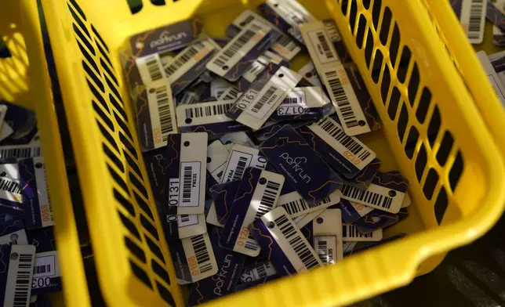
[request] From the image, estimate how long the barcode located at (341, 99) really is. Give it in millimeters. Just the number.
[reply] 41
